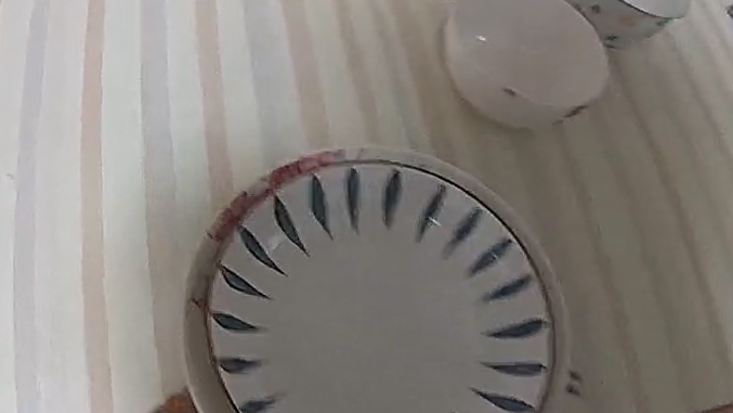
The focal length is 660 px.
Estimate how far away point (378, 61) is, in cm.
44.2
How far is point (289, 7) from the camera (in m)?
0.447
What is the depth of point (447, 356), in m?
0.353
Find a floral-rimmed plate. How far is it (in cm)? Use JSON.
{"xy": [372, 317], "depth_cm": 35.5}
